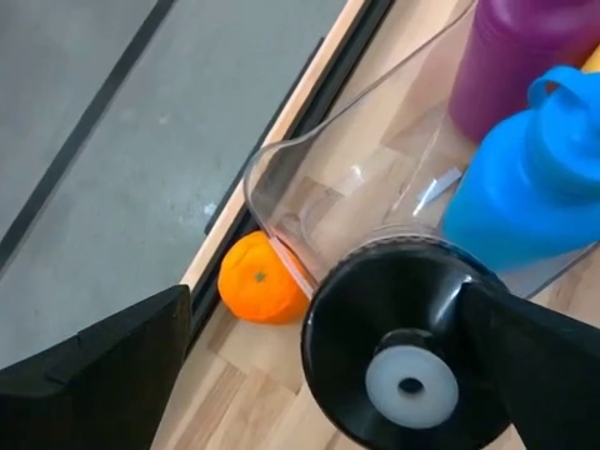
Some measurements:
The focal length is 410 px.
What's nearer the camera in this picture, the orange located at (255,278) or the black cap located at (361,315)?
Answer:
The black cap.
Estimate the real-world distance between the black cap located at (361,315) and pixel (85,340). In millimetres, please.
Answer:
Roughly 72 mm.
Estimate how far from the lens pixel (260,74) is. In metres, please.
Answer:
Roughly 1.399 m.
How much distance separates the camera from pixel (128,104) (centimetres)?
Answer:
Roughly 149.9 cm.
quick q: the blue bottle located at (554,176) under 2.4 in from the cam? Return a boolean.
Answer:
False
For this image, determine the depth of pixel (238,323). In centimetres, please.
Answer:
Roughly 34.2 cm.
